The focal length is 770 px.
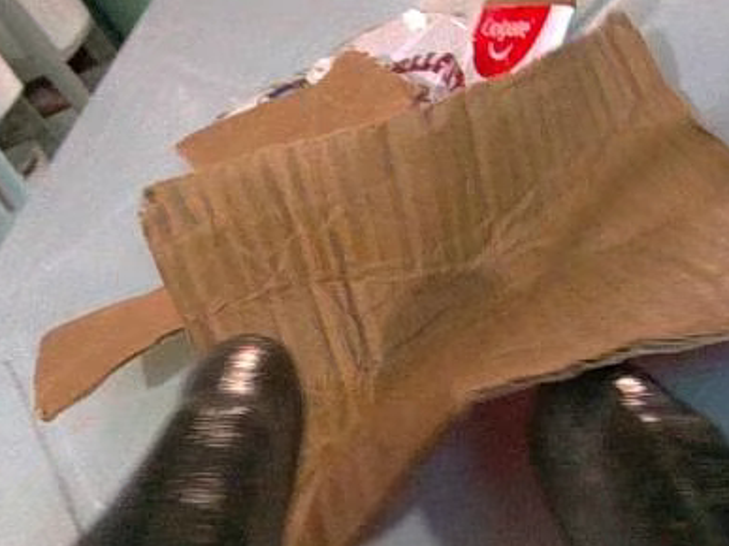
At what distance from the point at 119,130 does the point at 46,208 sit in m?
0.04

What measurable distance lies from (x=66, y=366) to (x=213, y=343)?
0.115 feet

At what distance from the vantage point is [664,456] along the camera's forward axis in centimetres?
7.2

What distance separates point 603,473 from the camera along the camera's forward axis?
0.08 metres

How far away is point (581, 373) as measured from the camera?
9.0cm

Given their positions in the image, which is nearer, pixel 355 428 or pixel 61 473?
pixel 355 428

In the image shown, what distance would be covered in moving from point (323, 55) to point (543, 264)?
134 mm

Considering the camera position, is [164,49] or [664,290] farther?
[164,49]

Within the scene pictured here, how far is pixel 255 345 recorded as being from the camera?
0.10 meters

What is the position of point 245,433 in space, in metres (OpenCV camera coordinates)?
(-0.012, 0.017, 0.078)

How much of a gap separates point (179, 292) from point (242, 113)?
74 millimetres

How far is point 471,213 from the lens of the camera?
0.14 m

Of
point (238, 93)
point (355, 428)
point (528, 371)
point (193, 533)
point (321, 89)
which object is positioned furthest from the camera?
point (238, 93)

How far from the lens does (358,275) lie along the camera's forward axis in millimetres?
138

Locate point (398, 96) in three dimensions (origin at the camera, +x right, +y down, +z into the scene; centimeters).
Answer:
(0.8, -4.1, 18.0)

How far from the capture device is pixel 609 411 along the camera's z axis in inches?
3.19

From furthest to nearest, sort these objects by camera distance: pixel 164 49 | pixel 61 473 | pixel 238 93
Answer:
pixel 164 49 → pixel 238 93 → pixel 61 473

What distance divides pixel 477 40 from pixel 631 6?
0.113 ft

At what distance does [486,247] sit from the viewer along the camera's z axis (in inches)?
5.38

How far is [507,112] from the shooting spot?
140 mm

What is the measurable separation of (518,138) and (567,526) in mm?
77

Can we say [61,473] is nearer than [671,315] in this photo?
No

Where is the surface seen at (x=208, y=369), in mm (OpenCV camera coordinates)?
(-19, 12, 91)
